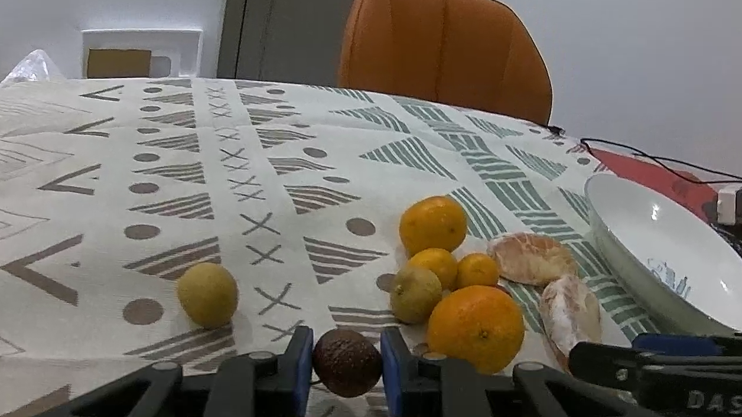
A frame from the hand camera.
Can you estimate how wide the dark brown round fruit at 346,362 actually is? Roughly 0.022 meters
Find which of the yellow-green fruit at 207,295 and the dark brown round fruit at 346,362 lies farther from the camera. The yellow-green fruit
Give the 3D distance separating the dark brown round fruit at 346,362 and the yellow-green fruit at 207,295. Roughly 0.075 meters
